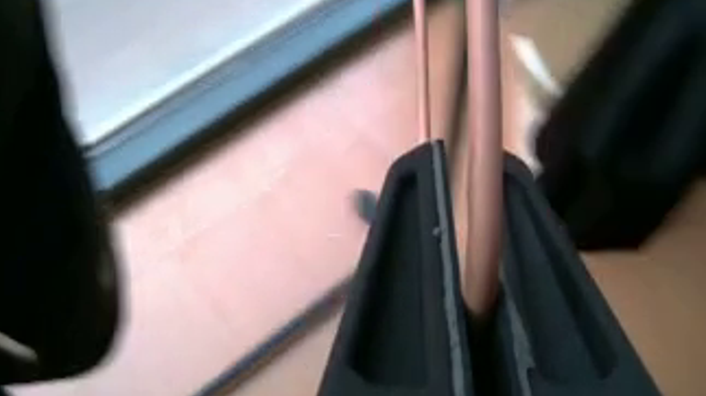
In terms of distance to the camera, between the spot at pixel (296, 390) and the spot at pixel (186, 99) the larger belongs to the spot at pixel (186, 99).
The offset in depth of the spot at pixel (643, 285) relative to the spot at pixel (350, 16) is -0.2 metres.
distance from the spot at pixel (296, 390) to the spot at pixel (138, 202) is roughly 0.5 metres
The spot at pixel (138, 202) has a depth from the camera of 1.3 metres.
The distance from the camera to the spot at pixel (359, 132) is 1.4 metres.
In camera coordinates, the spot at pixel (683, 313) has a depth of 1.2 metres.
